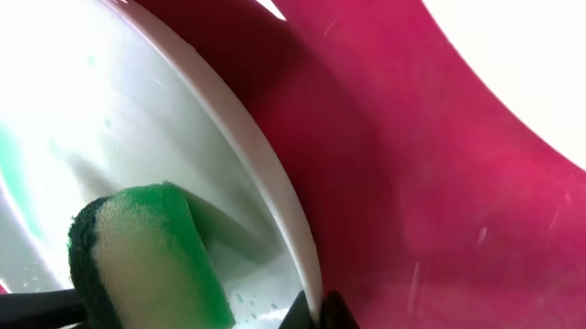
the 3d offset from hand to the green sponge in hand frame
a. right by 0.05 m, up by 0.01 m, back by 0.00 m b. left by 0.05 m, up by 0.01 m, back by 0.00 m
b
